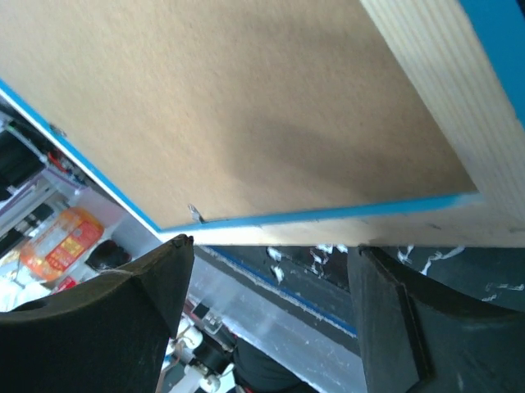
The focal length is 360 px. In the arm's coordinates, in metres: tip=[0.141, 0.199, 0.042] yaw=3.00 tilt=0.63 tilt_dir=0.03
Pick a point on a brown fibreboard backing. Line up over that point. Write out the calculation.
Brown fibreboard backing: at (238, 106)
Where the gripper would land: (290, 214)
Gap right in the image ~ -0.023 m
Gap up in the image ~ 0.049 m
Image right, in the arm's axes = (cos(yaw), sin(yaw)) = (cos(3.00), sin(3.00)) = (-0.990, 0.141)
Image up, in the arm's axes = (-sin(yaw), cos(yaw)) = (-0.141, -0.990)
Move = gap right * image right + gap up * image up = -0.023 * (-0.990, 0.141) + 0.049 * (-0.141, -0.990) = (0.016, -0.052) m
New position = tip + move = (0.141, 0.199) + (0.016, -0.052) = (0.157, 0.147) m
Distance to move = sqrt(0.016**2 + (-0.052)**2) = 0.054 m
Lined up already (within 0.02 m)? 0.054 >= 0.02, so no
